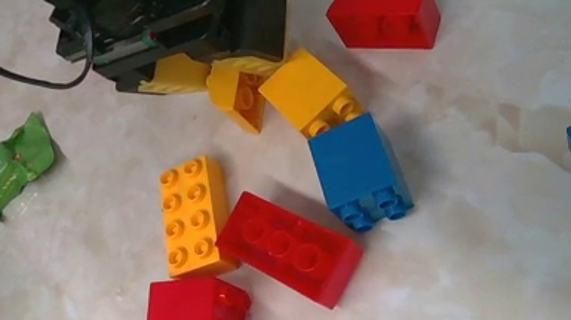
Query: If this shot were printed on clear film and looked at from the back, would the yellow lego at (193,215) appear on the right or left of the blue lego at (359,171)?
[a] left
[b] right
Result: [b] right
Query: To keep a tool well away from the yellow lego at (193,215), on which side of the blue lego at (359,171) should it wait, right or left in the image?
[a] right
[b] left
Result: [a] right
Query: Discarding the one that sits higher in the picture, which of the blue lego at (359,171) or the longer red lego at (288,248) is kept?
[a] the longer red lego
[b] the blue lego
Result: [a] the longer red lego
